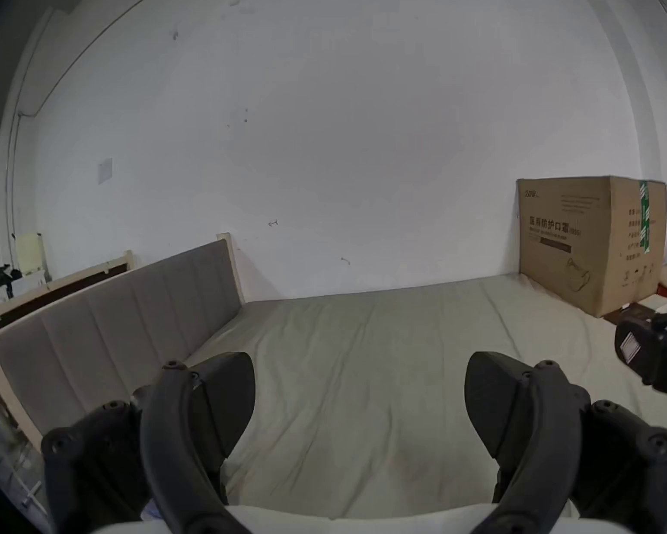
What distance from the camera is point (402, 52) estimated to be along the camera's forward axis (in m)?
0.845

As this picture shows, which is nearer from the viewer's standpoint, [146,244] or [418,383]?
[418,383]

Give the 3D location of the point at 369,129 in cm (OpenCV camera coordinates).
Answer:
(15.3, -62.5, 99.1)

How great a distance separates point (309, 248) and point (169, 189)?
92.8 cm

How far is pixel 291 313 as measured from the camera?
3.503 feet

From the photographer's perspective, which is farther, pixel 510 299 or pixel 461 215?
pixel 461 215

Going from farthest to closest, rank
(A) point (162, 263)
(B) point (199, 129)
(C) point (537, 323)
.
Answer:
(B) point (199, 129) → (A) point (162, 263) → (C) point (537, 323)

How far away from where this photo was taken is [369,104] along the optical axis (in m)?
0.955

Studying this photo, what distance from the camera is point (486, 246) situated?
3.486 feet

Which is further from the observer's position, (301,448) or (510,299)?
(510,299)

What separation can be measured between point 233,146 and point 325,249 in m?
0.709

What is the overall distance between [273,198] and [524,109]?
1385 millimetres

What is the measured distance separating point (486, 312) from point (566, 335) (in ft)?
1.025

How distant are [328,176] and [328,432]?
3.253 feet

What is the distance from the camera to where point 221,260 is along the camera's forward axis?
1.110m

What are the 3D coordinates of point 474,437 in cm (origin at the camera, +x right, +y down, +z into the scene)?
(25.6, 33.5, 34.5)

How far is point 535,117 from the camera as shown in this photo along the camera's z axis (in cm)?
81.2

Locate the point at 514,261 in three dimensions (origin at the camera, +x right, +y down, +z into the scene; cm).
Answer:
(94.8, -1.1, 106.1)

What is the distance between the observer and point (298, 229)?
3.828ft

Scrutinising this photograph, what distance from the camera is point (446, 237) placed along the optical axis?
3.546ft

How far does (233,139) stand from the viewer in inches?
42.52

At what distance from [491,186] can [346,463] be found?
1.221 m

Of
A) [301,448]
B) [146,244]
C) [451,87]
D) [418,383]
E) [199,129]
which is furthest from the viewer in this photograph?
[146,244]
